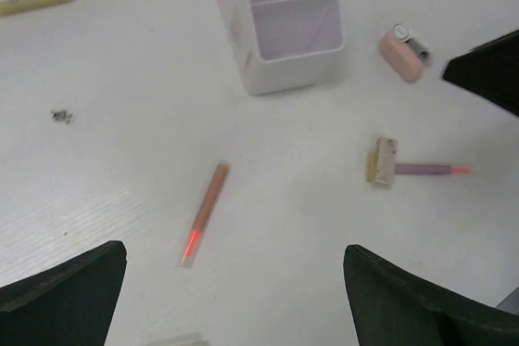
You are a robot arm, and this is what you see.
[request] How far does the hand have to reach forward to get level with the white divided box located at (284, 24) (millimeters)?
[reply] 300 mm.
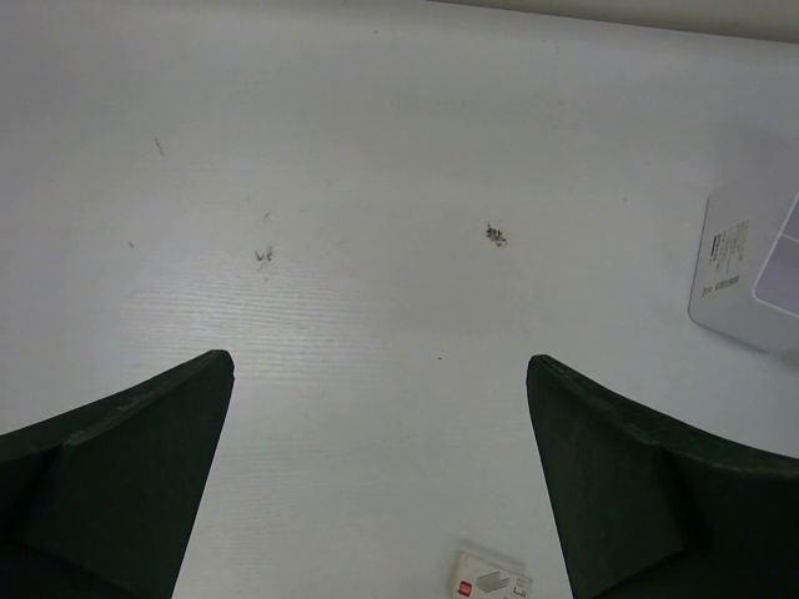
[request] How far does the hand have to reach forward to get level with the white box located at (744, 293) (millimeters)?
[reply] 168 mm.
